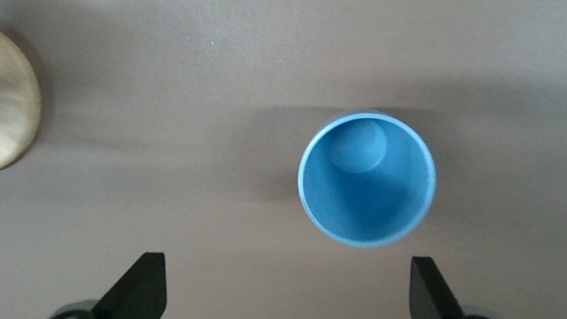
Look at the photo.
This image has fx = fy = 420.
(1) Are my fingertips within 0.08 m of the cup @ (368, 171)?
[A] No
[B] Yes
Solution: [A] No
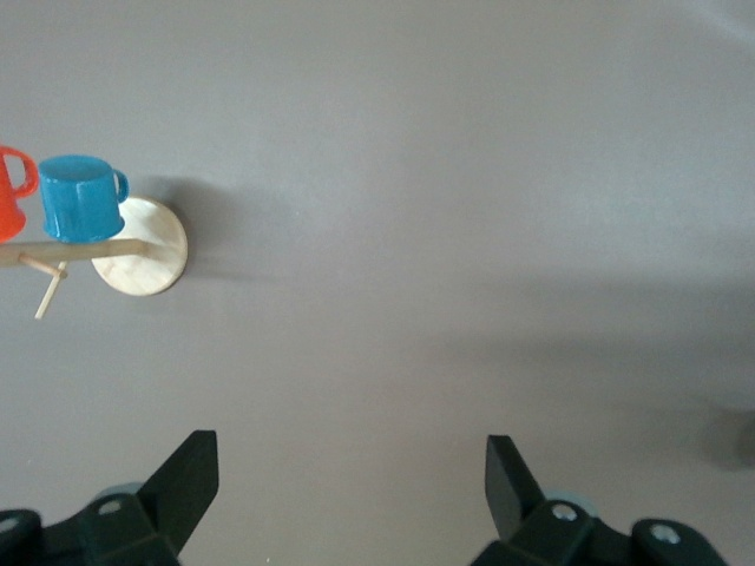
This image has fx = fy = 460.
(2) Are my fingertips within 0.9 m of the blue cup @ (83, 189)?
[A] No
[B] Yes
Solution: [B] Yes
